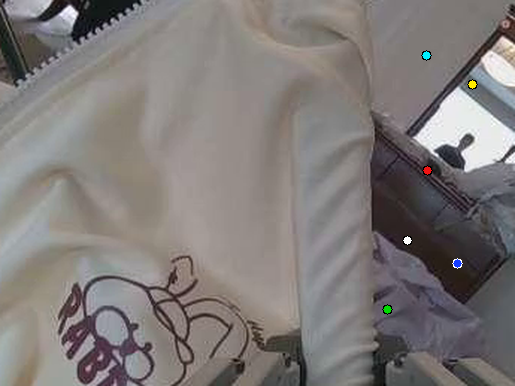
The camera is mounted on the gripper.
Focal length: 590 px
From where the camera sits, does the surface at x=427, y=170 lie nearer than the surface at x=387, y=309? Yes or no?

no

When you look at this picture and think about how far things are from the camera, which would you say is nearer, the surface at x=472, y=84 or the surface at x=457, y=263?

the surface at x=457, y=263

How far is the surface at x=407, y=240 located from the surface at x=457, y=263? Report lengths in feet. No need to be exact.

around 1 foot

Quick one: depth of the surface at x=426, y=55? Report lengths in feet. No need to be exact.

around 12 feet

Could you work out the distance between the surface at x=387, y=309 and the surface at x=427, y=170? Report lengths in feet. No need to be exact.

around 7 feet

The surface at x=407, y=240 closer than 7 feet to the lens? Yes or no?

no

